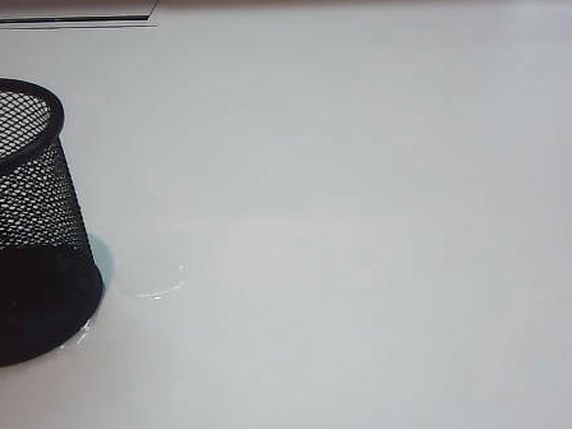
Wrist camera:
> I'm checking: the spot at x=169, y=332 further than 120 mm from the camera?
yes
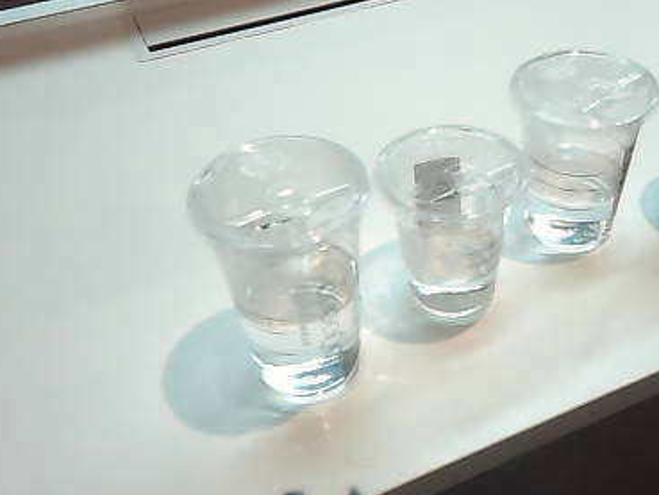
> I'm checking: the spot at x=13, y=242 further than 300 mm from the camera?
yes
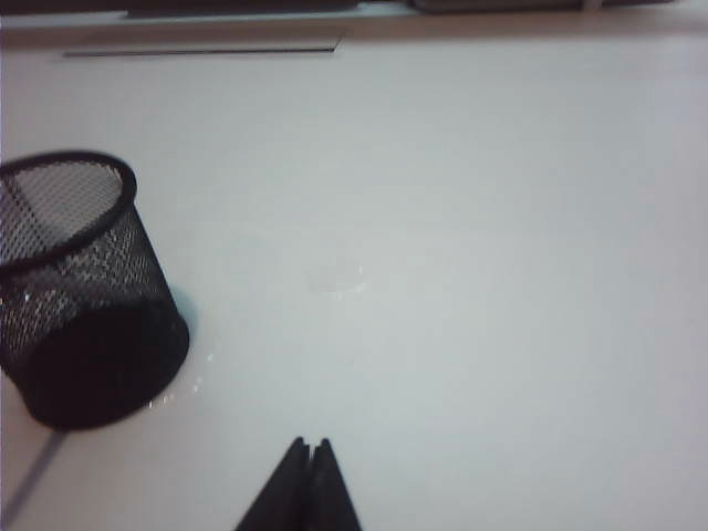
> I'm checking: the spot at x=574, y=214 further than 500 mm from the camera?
no
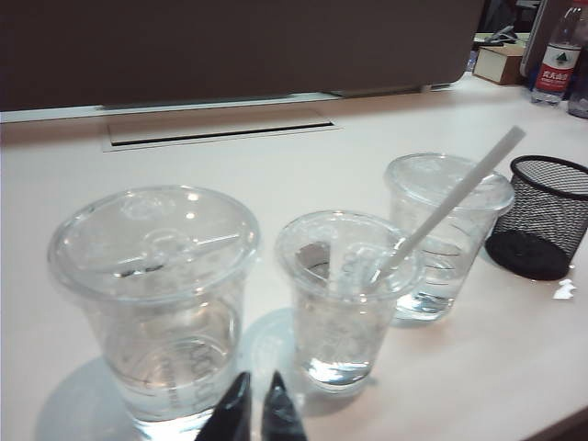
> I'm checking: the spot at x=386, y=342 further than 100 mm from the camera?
yes
